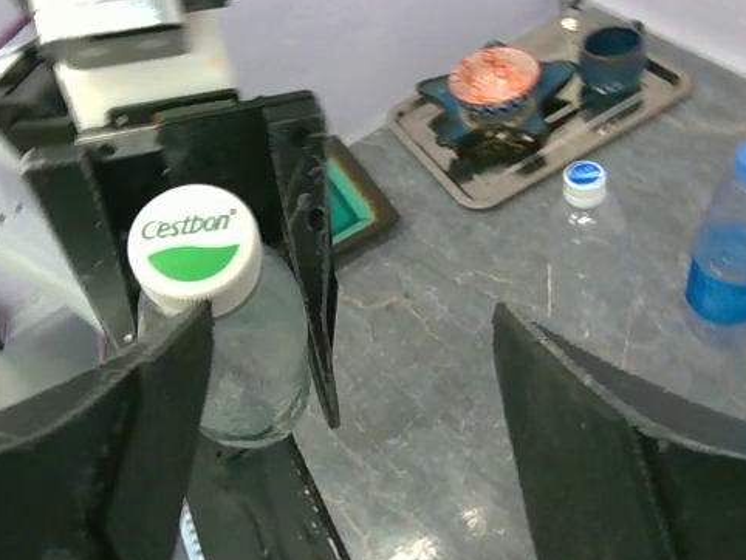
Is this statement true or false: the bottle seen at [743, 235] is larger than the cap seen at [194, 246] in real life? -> true
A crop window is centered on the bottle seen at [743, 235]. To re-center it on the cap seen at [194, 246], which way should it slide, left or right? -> left
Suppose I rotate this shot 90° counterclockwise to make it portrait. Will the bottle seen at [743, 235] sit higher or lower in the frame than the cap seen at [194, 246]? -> higher
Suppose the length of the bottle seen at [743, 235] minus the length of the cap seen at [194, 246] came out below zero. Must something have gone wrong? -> yes
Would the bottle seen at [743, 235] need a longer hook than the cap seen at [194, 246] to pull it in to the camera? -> yes
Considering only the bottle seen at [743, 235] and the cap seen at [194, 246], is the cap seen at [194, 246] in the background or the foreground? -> the foreground
